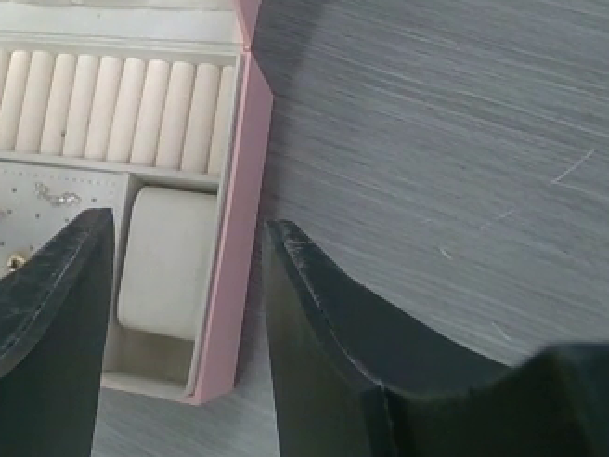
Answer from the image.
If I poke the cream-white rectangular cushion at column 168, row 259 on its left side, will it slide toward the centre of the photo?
Yes.

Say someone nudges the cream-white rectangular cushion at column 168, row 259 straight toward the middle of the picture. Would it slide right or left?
Right.

